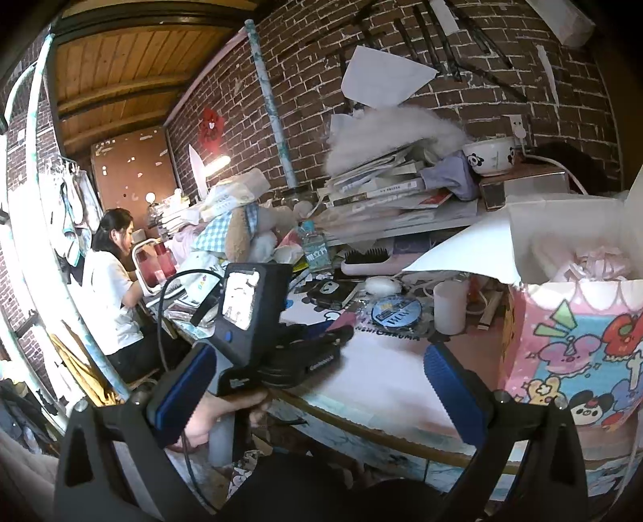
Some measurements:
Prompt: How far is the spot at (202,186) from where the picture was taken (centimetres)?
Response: 141.0 centimetres

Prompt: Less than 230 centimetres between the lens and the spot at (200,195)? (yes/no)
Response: yes

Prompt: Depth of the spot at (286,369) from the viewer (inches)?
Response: 7.3 inches

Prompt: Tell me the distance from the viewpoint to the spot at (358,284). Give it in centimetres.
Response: 39.6 centimetres

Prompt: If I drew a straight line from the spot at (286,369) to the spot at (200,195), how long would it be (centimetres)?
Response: 162.9 centimetres

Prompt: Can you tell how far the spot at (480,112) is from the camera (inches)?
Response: 18.1 inches

